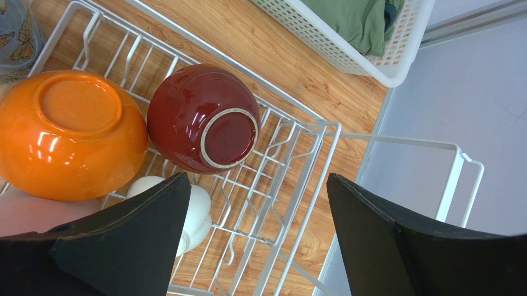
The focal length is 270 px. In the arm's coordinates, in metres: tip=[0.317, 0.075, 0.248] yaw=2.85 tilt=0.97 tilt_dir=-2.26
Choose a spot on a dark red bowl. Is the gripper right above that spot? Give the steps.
Dark red bowl: pixel (185, 123)
Going straight down, the gripper lands at: (205, 164)
Error right in the image ≈ -0.016 m
Error up in the image ≈ 0.037 m
Image right, in the arm's axes = (cos(yaw), sin(yaw)) = (cos(2.85), sin(2.85)) = (-0.958, 0.287)
Image up, in the arm's axes = (-sin(yaw), cos(yaw)) = (-0.287, -0.958)
Move = error right × image right + error up × image up = -0.016 × (-0.958, 0.287) + 0.037 × (-0.287, -0.958) = (0.005, -0.040) m
New position = tip + move = (0.317, 0.075) + (0.005, -0.040) = (0.322, 0.035) m
Length of the move = √(0.005² + (-0.040)²) = 0.040 m
Lined up (within 0.02 m)? 0.040 ≥ 0.02, so no
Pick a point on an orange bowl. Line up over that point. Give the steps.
Orange bowl: pixel (74, 136)
Going straight down, the gripper lands at: (205, 164)
Error right in the image ≈ -0.097 m
Error up in the image ≈ 0.026 m
Image right, in the arm's axes = (cos(yaw), sin(yaw)) = (cos(2.85), sin(2.85)) = (-0.958, 0.287)
Image up, in the arm's axes = (-sin(yaw), cos(yaw)) = (-0.287, -0.958)
Move = error right × image right + error up × image up = -0.097 × (-0.958, 0.287) + 0.026 × (-0.287, -0.958) = (0.085, -0.053) m
New position = tip + move = (0.317, 0.075) + (0.085, -0.053) = (0.402, 0.022) m
Length of the move = √(0.085² + (-0.053)²) = 0.100 m
Already lined up (within 0.02 m)? 0.100 ≥ 0.02, so no
